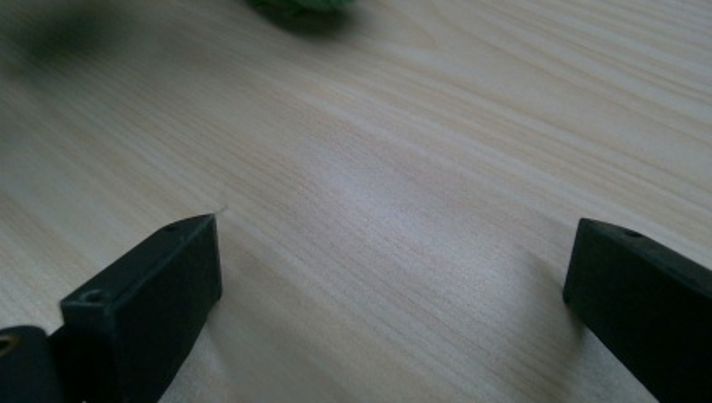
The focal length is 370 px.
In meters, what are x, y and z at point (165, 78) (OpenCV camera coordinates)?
(-0.070, -0.045, 0.133)

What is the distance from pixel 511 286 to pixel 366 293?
0.039 m

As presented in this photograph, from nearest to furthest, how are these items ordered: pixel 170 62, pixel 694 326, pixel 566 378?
pixel 694 326, pixel 566 378, pixel 170 62

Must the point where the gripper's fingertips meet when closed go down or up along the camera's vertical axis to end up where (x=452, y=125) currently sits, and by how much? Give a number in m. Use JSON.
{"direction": "up", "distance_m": 0.032}

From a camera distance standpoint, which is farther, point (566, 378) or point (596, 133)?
point (596, 133)

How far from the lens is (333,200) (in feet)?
0.361

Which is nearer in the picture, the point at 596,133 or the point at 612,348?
the point at 612,348

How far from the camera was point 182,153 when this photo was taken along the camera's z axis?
4.64 inches

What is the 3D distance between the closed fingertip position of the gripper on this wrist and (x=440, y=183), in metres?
0.021

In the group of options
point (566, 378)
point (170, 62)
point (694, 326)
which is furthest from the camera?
point (170, 62)

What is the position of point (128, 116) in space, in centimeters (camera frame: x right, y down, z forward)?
(-7.8, -2.9, 12.5)

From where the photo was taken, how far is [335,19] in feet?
0.484

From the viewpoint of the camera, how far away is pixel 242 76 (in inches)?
5.26

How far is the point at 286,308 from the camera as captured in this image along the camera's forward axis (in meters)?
0.096

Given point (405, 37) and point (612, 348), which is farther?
point (405, 37)

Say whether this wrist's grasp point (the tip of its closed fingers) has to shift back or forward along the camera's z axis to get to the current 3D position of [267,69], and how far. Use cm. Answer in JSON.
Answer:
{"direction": "forward", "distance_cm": 2.3}

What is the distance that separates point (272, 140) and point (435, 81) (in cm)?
6.2

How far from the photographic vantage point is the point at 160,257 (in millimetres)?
61

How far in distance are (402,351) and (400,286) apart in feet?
0.054

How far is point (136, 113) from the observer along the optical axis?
0.126m

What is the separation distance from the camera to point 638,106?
12.6 centimetres

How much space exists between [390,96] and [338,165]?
3.4 cm

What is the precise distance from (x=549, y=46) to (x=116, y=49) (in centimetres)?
16.8

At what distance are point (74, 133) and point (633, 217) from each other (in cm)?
18.0

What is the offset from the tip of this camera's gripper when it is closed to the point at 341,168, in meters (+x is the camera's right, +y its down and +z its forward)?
(-0.013, -0.017, 0.003)

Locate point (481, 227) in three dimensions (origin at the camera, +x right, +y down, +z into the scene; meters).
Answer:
(0.036, 0.008, 0.106)

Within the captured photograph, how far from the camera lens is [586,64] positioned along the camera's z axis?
13.6 centimetres
